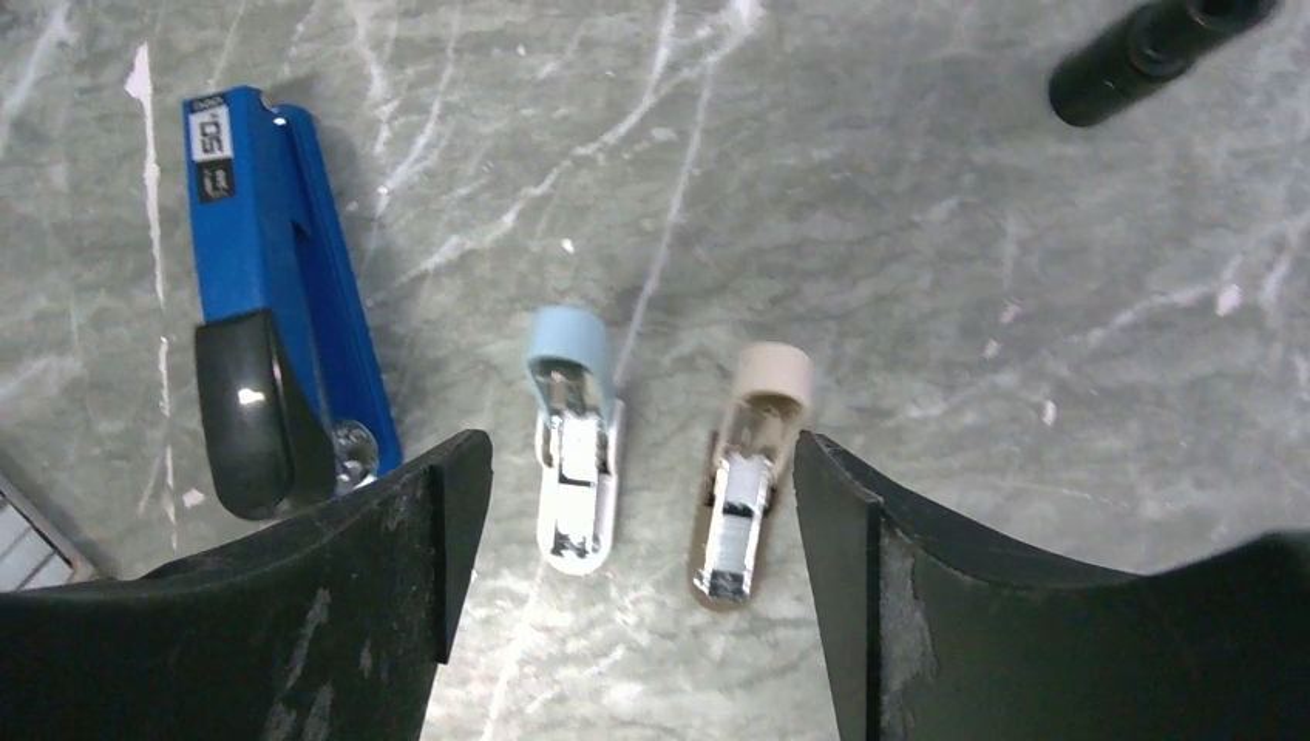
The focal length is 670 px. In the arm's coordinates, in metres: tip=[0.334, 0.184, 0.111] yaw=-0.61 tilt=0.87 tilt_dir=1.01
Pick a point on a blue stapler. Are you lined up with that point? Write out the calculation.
Blue stapler: at (302, 440)
Spot straight below the gripper: (669, 417)
Gap right in the picture ≈ -0.108 m
Gap up in the picture ≈ -0.004 m
Picture right, in the arm's axes = (cos(yaw), sin(yaw)) = (cos(-0.61), sin(-0.61)) = (0.820, -0.573)
Picture up, in the arm's axes = (-sin(yaw), cos(yaw)) = (0.573, 0.820)
Move = gap right * picture right + gap up * picture up = -0.108 * (0.820, -0.573) + (-0.004) * (0.573, 0.820) = (-0.091, 0.059) m
Target = tip + move = (0.334, 0.184) + (-0.091, 0.059) = (0.243, 0.243) m
Distance to move = sqrt((-0.091)^2 + 0.059^2) = 0.108 m
Lined up (within 0.02 m)? 0.108 >= 0.02, so no
